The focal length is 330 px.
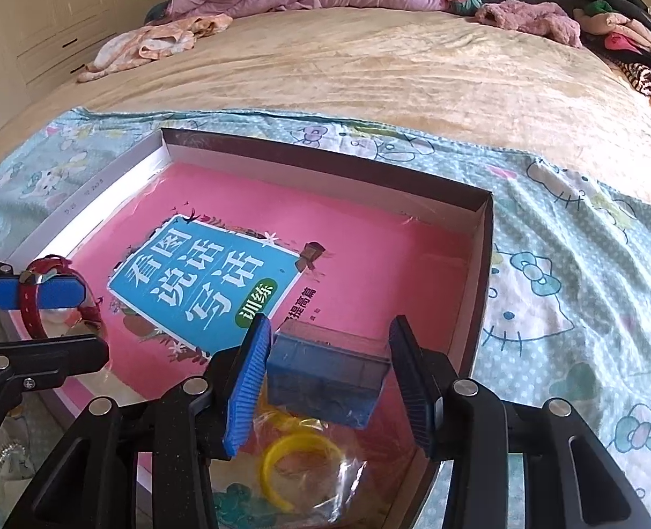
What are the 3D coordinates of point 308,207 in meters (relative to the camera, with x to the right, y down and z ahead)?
(-0.012, -0.041, 0.236)

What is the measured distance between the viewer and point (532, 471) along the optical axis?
0.056 m

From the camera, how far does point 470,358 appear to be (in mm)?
123

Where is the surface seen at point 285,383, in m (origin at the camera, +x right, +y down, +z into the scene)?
(-0.015, 0.043, 0.114)

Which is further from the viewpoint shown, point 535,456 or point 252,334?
point 252,334

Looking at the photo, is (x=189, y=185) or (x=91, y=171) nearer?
(x=189, y=185)

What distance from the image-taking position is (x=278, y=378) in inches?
4.43

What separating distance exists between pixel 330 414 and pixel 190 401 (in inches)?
2.41

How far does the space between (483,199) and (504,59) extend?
59.3 cm

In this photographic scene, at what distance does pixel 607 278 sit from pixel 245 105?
424mm

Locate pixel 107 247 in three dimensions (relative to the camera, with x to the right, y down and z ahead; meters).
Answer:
(-0.175, -0.011, 0.223)

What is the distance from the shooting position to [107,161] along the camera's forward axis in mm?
314

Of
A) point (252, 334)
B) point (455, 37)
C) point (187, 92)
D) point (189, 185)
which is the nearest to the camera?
point (252, 334)

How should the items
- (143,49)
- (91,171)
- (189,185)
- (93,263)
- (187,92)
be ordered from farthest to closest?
(143,49)
(187,92)
(91,171)
(189,185)
(93,263)

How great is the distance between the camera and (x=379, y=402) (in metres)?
0.144

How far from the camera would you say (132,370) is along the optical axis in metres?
0.158

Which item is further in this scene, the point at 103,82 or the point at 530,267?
the point at 103,82

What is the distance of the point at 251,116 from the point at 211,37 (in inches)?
30.09

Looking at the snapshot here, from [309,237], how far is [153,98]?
43.7 cm

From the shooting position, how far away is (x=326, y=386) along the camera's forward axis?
0.356ft

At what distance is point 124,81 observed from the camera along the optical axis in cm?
58.5

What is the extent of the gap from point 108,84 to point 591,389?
1.005 metres

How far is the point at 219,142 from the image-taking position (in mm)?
260
